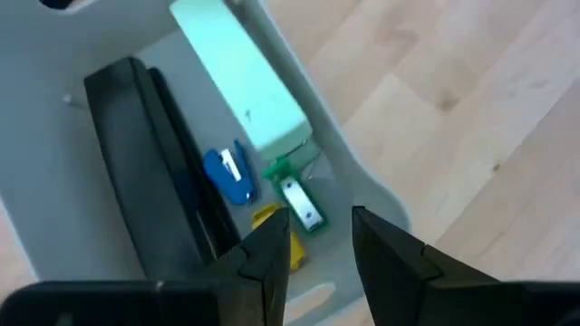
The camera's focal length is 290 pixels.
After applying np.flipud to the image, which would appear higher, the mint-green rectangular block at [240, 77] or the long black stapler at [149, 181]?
the long black stapler
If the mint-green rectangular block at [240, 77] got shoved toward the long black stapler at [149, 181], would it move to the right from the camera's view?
no
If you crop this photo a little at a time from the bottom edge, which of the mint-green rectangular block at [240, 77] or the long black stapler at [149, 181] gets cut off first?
the long black stapler
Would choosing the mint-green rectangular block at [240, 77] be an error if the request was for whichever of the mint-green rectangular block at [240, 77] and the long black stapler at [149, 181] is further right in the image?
no
